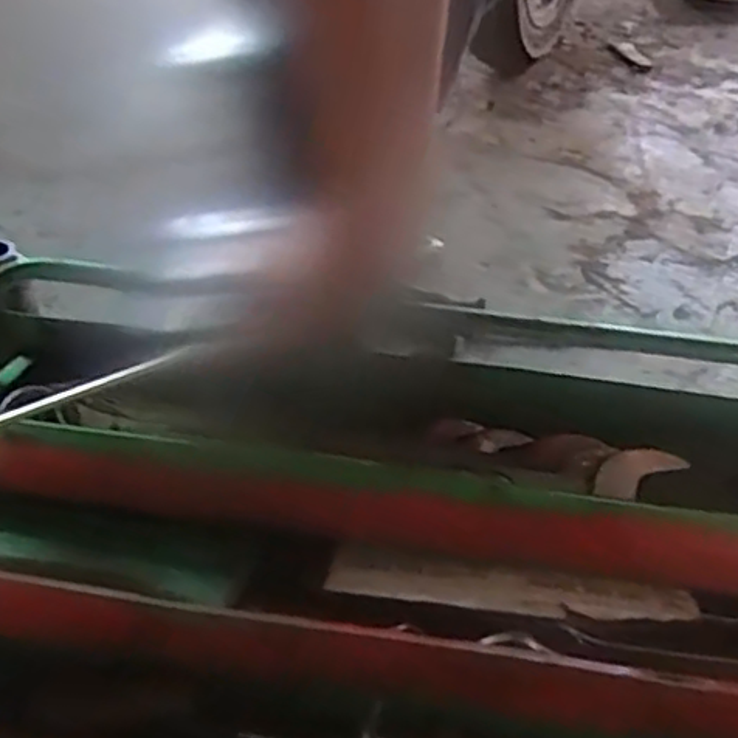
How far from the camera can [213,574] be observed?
0.494 meters

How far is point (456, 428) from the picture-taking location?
563 mm

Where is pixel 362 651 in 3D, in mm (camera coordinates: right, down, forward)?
(-4, 164, 509)

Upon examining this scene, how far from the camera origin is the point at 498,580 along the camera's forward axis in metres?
0.502

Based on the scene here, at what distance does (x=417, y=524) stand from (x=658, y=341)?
174mm

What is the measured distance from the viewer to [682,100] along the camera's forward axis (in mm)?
1391

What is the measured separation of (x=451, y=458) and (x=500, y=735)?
0.166 metres

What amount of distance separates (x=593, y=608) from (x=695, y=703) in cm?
9.3

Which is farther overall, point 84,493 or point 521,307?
point 521,307

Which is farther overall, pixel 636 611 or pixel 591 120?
pixel 591 120

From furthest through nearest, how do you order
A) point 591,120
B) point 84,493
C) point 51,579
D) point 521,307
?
point 591,120
point 521,307
point 84,493
point 51,579

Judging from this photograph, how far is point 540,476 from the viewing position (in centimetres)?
51.5

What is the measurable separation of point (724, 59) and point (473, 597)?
1.316 metres

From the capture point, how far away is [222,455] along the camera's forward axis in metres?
0.547

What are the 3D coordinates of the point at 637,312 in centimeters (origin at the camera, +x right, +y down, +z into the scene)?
(29.0, -5.9, 99.3)

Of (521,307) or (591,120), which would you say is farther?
(591,120)

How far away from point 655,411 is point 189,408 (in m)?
0.276

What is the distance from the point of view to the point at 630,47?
1.547 metres

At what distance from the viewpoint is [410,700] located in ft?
1.693

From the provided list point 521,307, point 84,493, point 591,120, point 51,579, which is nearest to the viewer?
point 51,579

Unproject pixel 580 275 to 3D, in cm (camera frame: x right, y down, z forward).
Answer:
(23.7, -10.4, 103.4)

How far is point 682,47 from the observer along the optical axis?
5.109ft

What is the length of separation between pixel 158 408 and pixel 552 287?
0.580 meters
